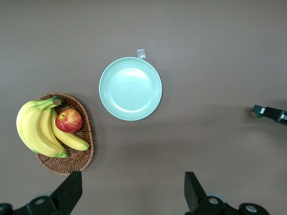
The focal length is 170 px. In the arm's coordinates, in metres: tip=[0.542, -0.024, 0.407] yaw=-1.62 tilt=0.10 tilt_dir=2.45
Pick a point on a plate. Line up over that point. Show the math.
Plate: pixel (130, 88)
Going straight down, the gripper lands at: (149, 108)
Error right in the picture ≈ -0.060 m
Error up in the picture ≈ 0.062 m
Picture right, in the arm's axes = (cos(yaw), sin(yaw)) = (cos(-1.62), sin(-1.62)) = (-0.049, -0.999)
Picture up, in the arm's axes = (-sin(yaw), cos(yaw)) = (0.999, -0.049)
Move = error right * picture right + error up * picture up = -0.060 * (-0.049, -0.999) + 0.062 * (0.999, -0.049) = (0.065, 0.057) m
Target = tip + move = (0.542, -0.024) + (0.065, 0.057) = (0.607, 0.033) m
Length of the move = sqrt(0.065^2 + 0.057^2) = 0.086 m
Lined up before the move (within 0.02 m)? 0.086 >= 0.02, so no
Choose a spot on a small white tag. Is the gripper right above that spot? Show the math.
Small white tag: pixel (140, 54)
Going straight down, the gripper lands at: (149, 108)
Error right in the picture ≈ -0.024 m
Error up in the picture ≈ 0.170 m
Picture right, in the arm's axes = (cos(yaw), sin(yaw)) = (cos(-1.62), sin(-1.62)) = (-0.049, -0.999)
Picture up, in the arm's axes = (-sin(yaw), cos(yaw)) = (0.999, -0.049)
Move = error right * picture right + error up * picture up = -0.024 * (-0.049, -0.999) + 0.170 * (0.999, -0.049) = (0.171, 0.016) m
Target = tip + move = (0.542, -0.024) + (0.171, 0.016) = (0.713, -0.008) m
Length of the move = sqrt(0.171^2 + 0.016^2) = 0.172 m
Lined up (within 0.02 m)? 0.172 >= 0.02, so no
